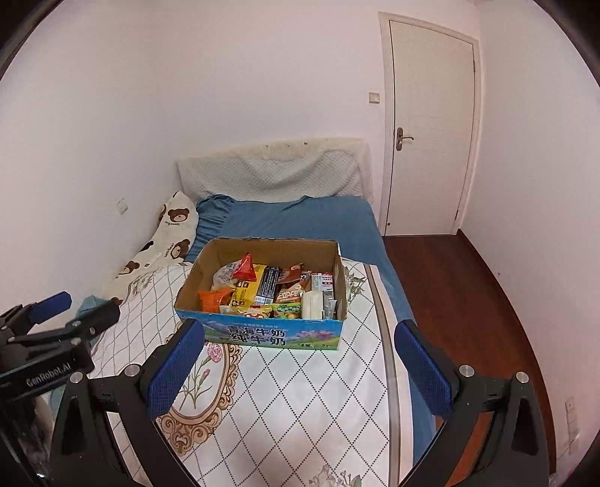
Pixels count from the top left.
[INFO] the spot at [139, 255] observed depth (mm): 1135
[INFO] extra camera distance the closed door at [428, 131] compared to the spot at [216, 412] (mm): 1046
[INFO] range to the box at [262, 335] (mm): 402
[INFO] camera depth of the spot at [304, 419] (mm): 323
[INFO] nearer the camera, the spot at [285, 297] or the spot at [475, 289]: spot at [285, 297]
